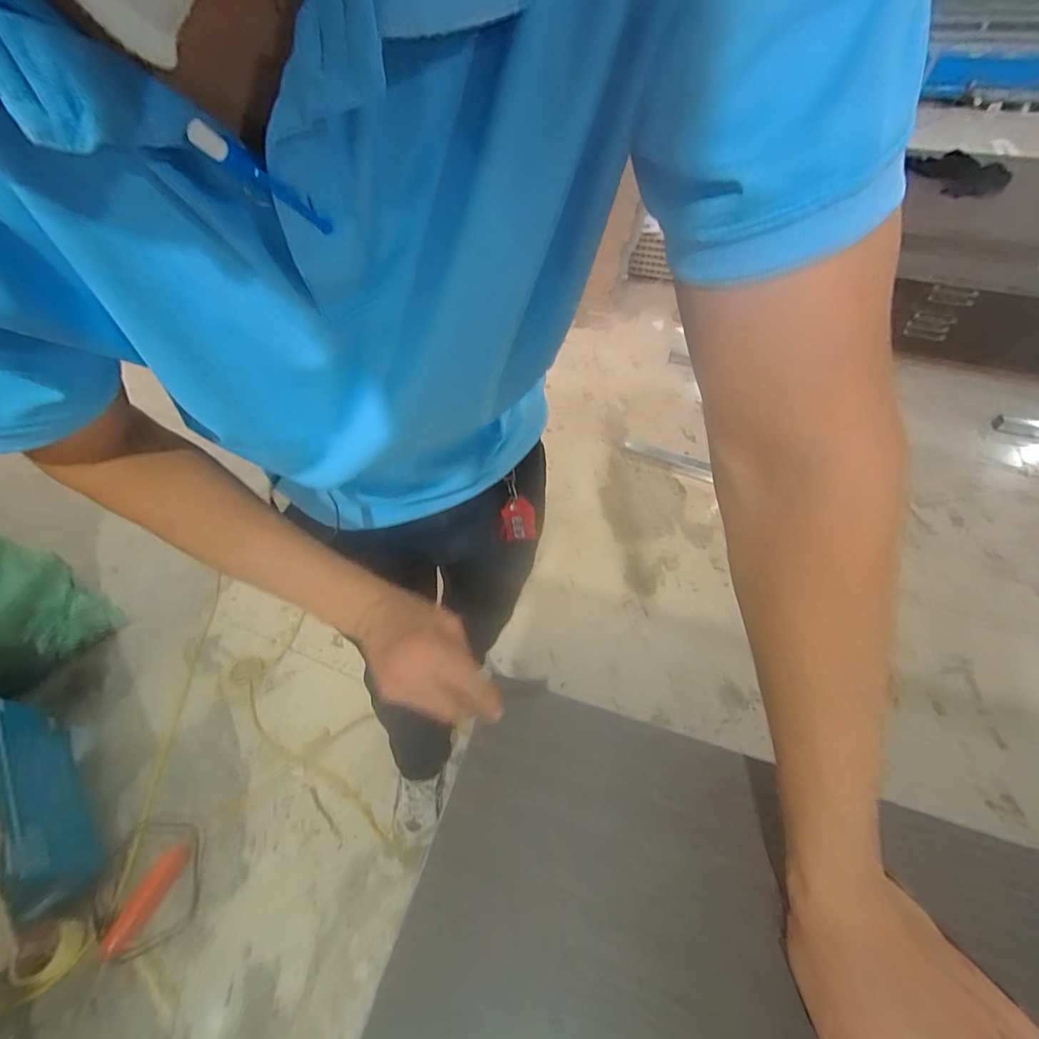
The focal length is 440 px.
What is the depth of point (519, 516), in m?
0.614
